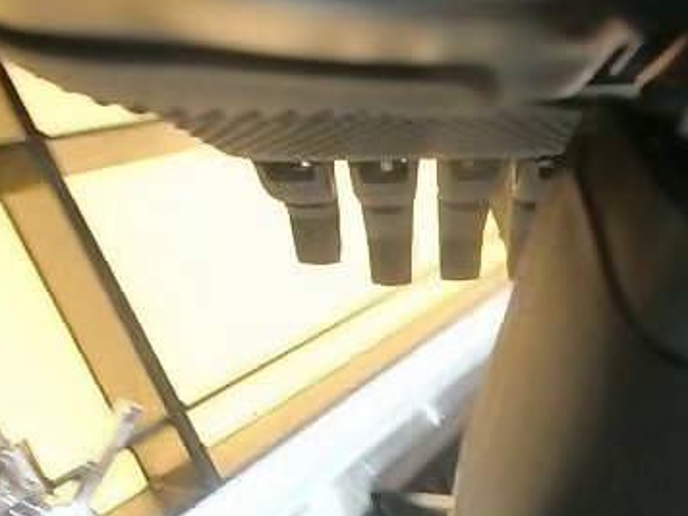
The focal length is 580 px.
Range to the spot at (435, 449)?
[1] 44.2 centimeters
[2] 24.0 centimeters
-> 1
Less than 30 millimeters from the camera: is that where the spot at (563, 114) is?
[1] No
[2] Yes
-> 1
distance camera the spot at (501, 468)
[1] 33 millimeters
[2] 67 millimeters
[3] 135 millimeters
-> 2
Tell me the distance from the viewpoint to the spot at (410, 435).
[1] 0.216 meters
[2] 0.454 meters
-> 2
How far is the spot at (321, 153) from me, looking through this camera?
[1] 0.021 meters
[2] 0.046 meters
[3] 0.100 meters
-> 3
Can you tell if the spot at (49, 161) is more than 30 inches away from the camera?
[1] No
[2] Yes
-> 1
